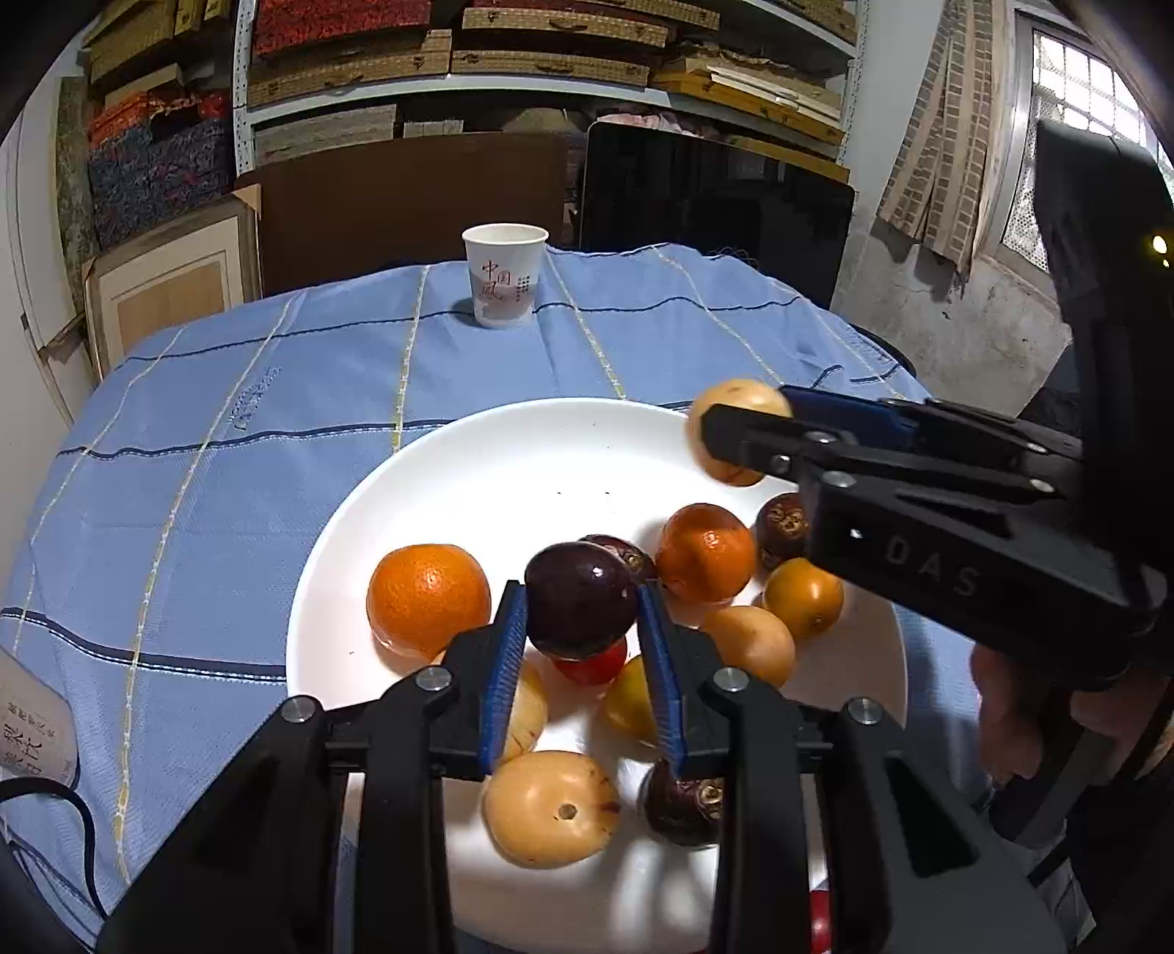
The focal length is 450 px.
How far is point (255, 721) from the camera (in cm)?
13.5
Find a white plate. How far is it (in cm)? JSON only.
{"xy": [519, 478], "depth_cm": 23.1}
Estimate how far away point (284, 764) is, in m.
0.05
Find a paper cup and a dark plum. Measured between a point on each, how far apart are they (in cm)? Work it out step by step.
Paper cup: pixel (503, 253), depth ≈ 32.2 cm
Dark plum: pixel (580, 591), depth ≈ 11.0 cm
Difference in the image plane ≈ 21.8 cm
Depth difference = 32.2 - 11.0 = 21.2 cm
Straight-line distance = √(difference in the image plane² + depth difference²) = √(21.8² + 21.2²) = 30.4 cm
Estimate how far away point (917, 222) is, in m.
0.93
